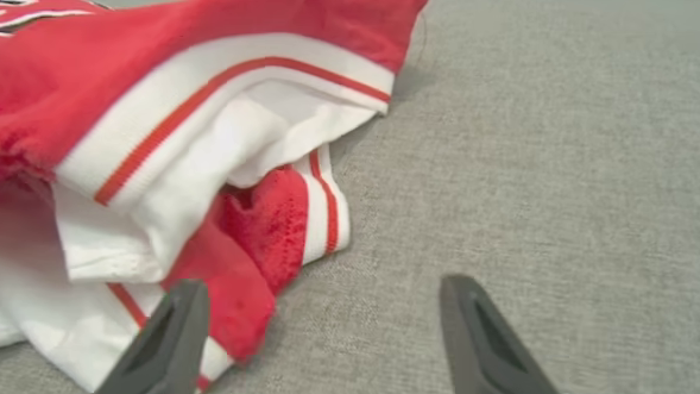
The spot at pixel column 2, row 148 or the spot at pixel column 591, row 204: which one is farther away from the camera? Reply in plain English.
Answer: The spot at pixel column 591, row 204, it's more distant.
how far away is the spot at pixel column 436, row 64 from the camera in this shot
Reply in plain English.
Answer: Estimated at 27.8 cm.
Is distance camera to the spot at pixel column 496, row 342 smaller than 4 cm?
Answer: no
